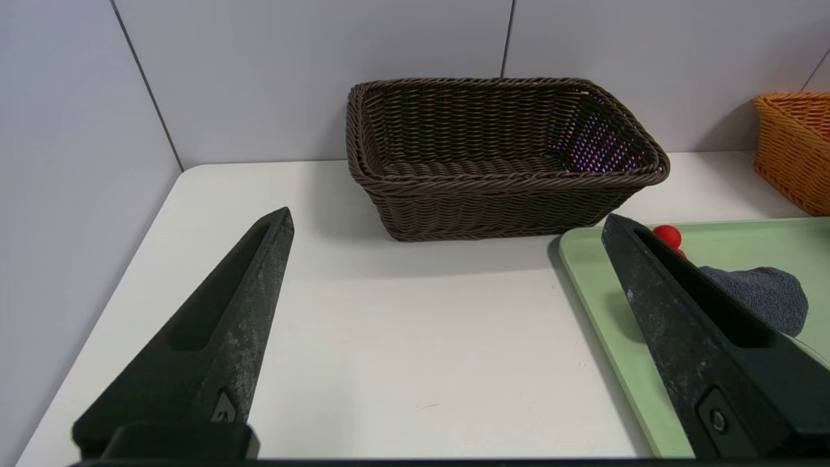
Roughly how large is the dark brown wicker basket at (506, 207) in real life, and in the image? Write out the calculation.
True size ≈ 29.5 cm
Edge pixels: (347, 162), (665, 152)
Apparent size = √((665 - 347)² + (162 - 152)²) = 318 px
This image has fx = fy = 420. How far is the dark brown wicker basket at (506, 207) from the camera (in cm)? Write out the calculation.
Depth = focal length × true size / apparent size = 420 × 29.5 / 318 = 39.0 cm
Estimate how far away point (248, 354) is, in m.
0.085
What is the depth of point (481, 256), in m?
0.424
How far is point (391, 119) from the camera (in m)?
0.495
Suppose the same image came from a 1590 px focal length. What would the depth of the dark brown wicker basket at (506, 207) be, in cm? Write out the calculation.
Depth = focal length × true size / apparent size = 1590 × 29.5 / 318 = 147.5 cm
